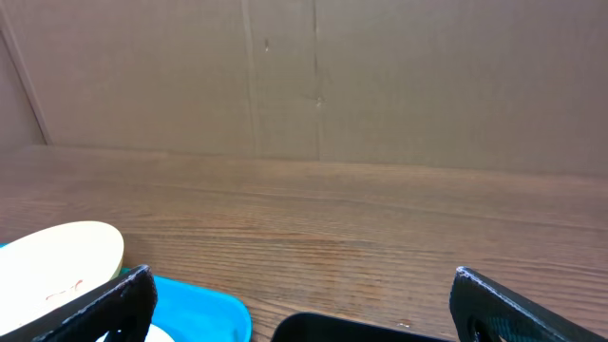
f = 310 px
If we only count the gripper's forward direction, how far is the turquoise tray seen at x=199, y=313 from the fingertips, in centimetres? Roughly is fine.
15 centimetres
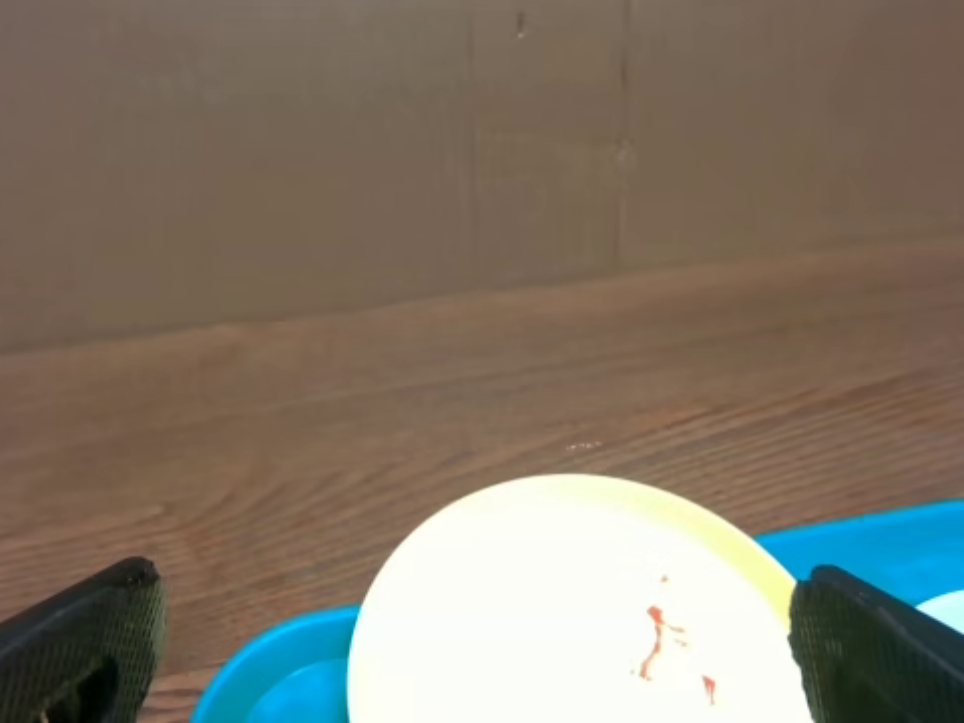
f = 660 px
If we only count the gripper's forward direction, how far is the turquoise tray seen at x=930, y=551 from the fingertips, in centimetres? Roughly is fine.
18 centimetres
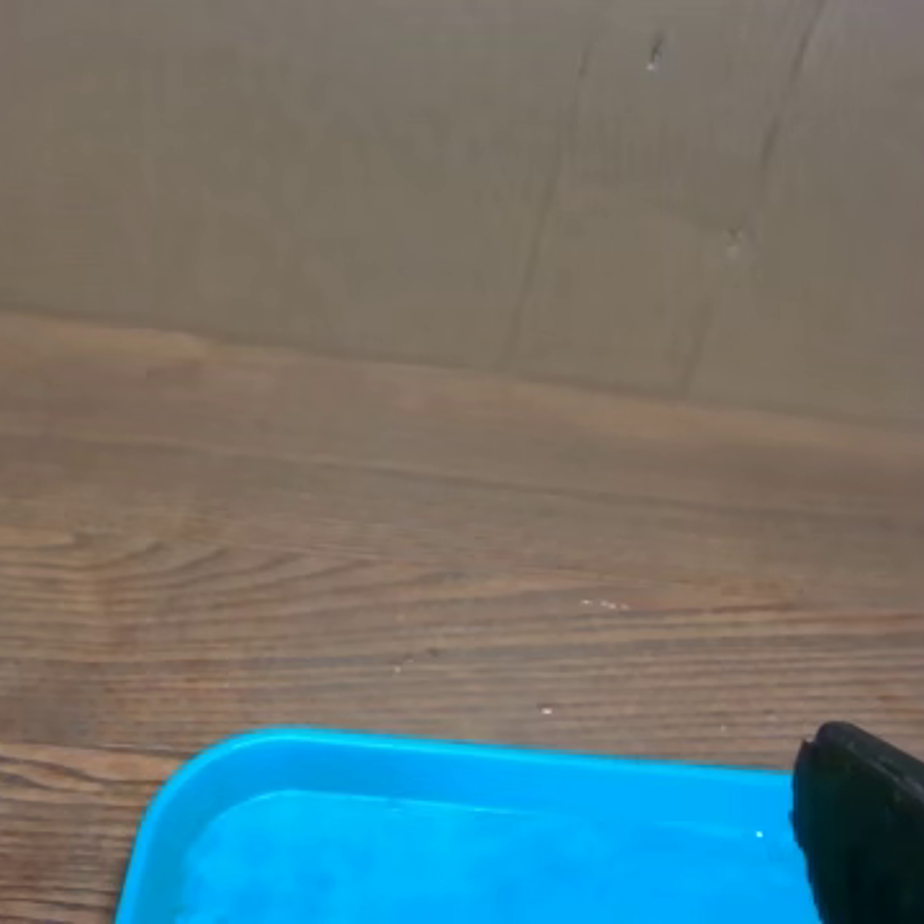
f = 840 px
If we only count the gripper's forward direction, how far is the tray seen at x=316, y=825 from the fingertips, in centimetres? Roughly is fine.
12 centimetres
